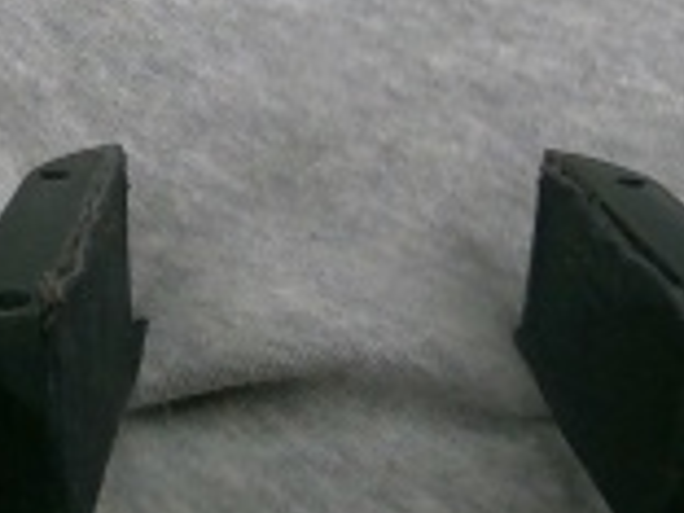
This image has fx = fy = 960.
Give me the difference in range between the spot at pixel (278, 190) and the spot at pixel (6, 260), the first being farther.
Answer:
~0.067 meters
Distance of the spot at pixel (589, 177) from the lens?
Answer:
~0.098 meters
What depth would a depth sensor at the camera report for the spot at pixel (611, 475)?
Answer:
~0.089 meters
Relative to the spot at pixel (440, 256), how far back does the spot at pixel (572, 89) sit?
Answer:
~0.021 meters
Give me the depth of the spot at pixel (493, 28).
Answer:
~0.156 meters
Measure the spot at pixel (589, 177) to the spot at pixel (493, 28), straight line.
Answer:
~0.065 meters
